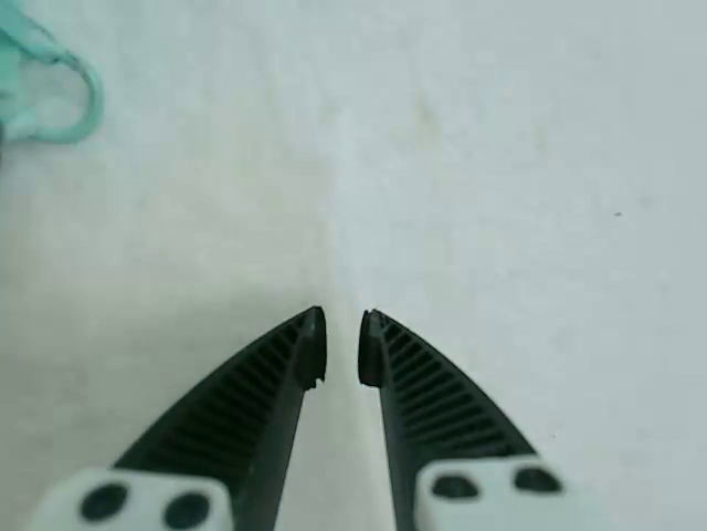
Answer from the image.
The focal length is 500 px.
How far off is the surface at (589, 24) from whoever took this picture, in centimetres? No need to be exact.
roughly 18 centimetres
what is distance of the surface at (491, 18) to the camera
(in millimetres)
roughly 174 millimetres
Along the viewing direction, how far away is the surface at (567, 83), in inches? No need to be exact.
roughly 7 inches
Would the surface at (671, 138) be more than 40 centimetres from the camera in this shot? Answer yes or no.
no
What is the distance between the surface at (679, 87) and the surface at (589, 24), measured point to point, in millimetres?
roughly 44 millimetres
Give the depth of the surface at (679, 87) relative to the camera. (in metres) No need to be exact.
roughly 0.19 metres
